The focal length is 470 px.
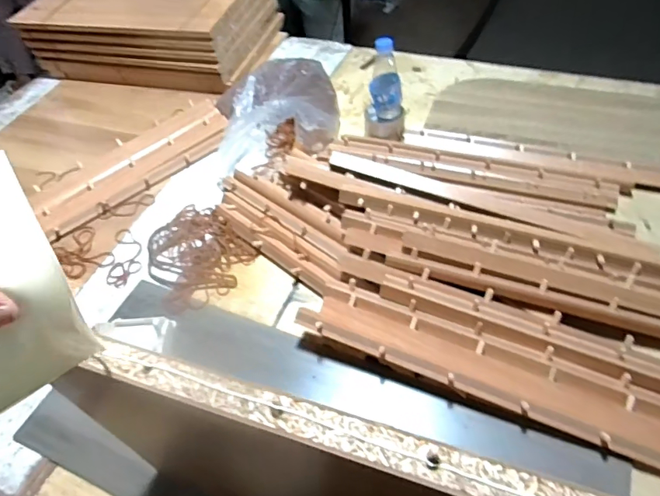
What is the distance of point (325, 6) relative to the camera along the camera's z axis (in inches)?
99.37

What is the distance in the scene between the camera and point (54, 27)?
1.172m

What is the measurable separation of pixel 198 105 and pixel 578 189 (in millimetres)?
841

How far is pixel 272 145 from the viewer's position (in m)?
1.032

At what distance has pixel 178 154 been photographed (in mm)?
1014

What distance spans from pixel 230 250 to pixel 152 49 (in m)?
0.648

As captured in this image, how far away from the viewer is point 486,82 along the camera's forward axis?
1.066 m

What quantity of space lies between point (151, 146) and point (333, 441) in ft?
3.011

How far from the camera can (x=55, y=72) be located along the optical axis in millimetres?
1286

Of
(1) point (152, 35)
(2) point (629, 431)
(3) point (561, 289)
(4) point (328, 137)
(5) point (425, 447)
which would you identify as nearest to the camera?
(5) point (425, 447)

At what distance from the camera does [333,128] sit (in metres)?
1.003

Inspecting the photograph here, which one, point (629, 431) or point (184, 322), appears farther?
point (184, 322)

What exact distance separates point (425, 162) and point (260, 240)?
0.358 meters

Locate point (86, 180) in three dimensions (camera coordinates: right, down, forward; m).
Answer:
(-0.512, -0.141, 0.983)

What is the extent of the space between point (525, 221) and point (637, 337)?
241 mm

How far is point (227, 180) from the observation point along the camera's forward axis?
932 mm

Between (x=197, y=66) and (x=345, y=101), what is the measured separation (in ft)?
1.211

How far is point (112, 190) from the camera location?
0.964 metres

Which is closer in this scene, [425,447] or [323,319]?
[425,447]

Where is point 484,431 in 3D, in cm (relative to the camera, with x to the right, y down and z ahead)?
(20.4, 24.2, 61.8)

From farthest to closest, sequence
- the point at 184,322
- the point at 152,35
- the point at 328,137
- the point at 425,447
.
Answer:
1. the point at 152,35
2. the point at 328,137
3. the point at 184,322
4. the point at 425,447

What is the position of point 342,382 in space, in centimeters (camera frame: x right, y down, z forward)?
(1.8, 19.6, 68.4)

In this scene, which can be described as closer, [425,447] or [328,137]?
[425,447]
